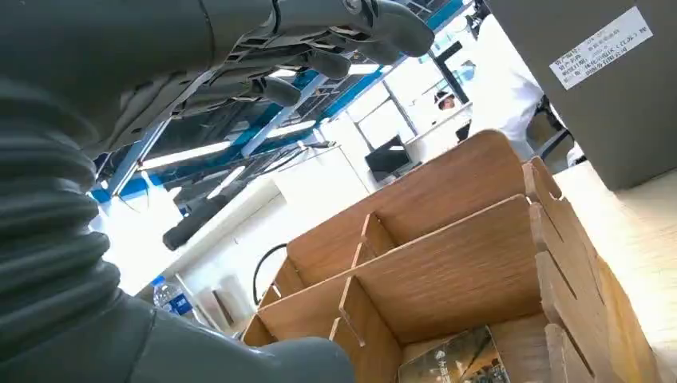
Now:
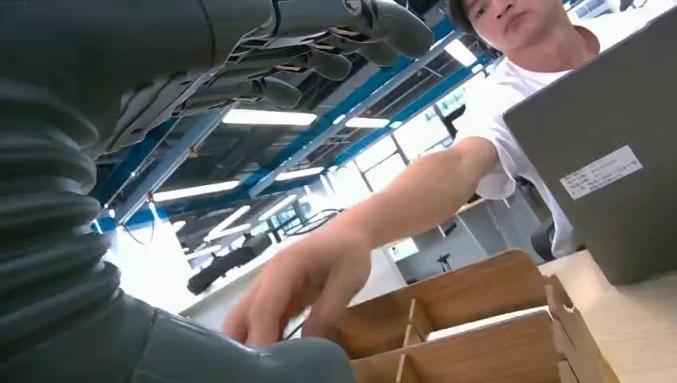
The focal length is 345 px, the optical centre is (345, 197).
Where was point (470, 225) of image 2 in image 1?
hidden
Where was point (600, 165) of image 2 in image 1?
[600, 39]
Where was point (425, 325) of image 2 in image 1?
[383, 242]
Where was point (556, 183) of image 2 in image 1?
[545, 71]
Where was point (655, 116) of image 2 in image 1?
out of view
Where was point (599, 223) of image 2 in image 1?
[595, 116]
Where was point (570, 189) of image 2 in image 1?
[562, 76]
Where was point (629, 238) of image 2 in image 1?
[631, 132]
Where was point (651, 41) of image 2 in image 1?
out of view
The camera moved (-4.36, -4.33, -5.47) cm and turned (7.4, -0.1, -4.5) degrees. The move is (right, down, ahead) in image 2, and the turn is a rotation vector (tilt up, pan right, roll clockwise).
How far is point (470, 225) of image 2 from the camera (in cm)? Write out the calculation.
Match in image 1: hidden, so can't triangulate
Depth ≈ 251.7 cm
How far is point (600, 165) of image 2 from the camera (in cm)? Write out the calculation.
Match in image 1: (600, 39)
Lens distortion: small
With the camera's turn undone = (600, 39) rotated by (-7.4, 0.1, 4.5) degrees = (599, 109)
Disparity in y = 109 - 165 = -56 px
Pixels from centre = 109 - 197 = -88 px
Depth = (focal length · move down - pixels from centre · move ahead) / disparity = (345 · (-4.33) - (-88) · (-5.47)) / (-56) = (-1493.85 - 481.36) / (-56) = -1975.21 / (-56) = 35.3 cm
